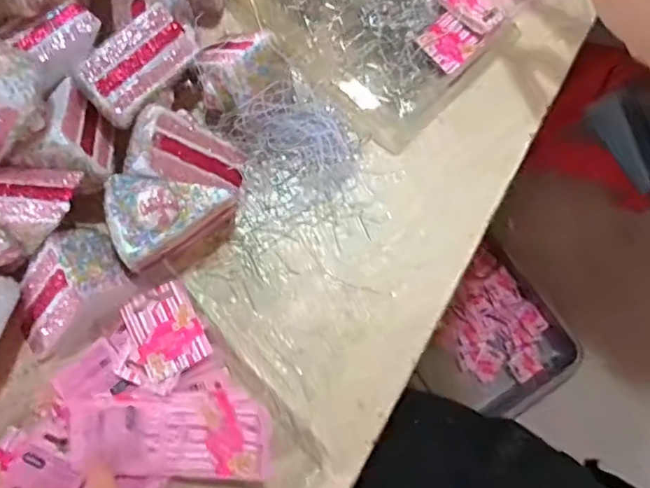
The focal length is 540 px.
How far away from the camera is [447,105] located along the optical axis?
45.4 cm

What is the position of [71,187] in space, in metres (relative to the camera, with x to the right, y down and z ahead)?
(-0.169, -0.038, 0.348)

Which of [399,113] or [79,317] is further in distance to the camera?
[399,113]

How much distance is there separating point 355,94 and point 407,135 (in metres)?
0.056

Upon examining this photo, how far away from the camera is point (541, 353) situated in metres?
1.087

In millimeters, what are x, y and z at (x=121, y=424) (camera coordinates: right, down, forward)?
(-134, 118, 358)

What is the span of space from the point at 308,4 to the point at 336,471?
0.374 metres

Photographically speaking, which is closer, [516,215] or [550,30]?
[550,30]

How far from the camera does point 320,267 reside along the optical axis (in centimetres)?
41.5

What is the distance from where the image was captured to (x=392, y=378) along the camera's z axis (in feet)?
1.306

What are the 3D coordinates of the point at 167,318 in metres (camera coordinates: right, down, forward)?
(-0.108, 0.051, 0.371)

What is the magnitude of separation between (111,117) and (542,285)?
0.911 meters

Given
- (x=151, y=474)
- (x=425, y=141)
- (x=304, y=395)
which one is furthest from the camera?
(x=425, y=141)

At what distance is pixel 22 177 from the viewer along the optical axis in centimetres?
35.4

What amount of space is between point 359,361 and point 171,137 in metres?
0.209

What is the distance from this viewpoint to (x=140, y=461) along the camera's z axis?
356 millimetres

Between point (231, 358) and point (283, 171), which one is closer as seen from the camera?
point (231, 358)

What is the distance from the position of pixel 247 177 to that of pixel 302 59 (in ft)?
0.393

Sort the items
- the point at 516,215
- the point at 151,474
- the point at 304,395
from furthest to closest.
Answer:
the point at 516,215
the point at 304,395
the point at 151,474

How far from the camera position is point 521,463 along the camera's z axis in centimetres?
52.5

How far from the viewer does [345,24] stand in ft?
1.509

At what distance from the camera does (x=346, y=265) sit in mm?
417

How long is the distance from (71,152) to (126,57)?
0.082m
